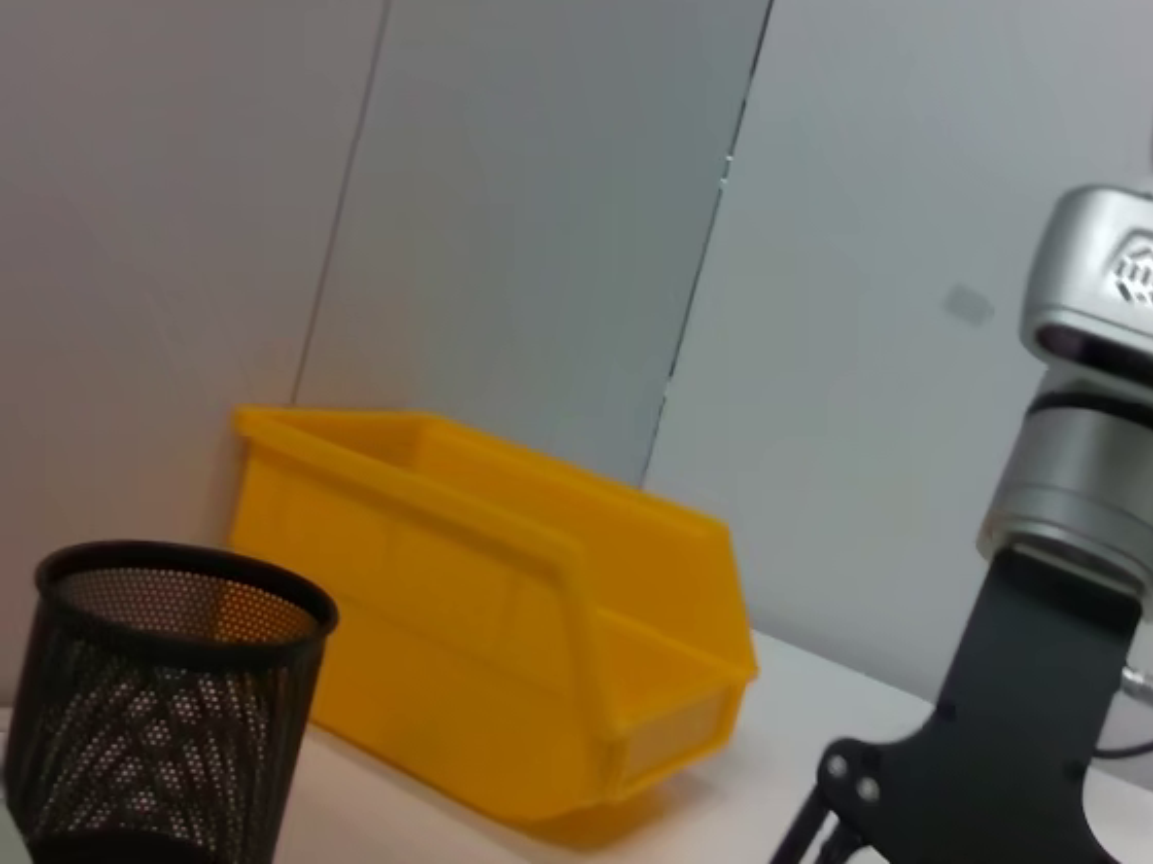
Before the grasp: does the yellow trash can fit within a 0.2 m grip aperture? (yes/no) No.
the yellow trash can or the black pen holder nearer to camera The black pen holder.
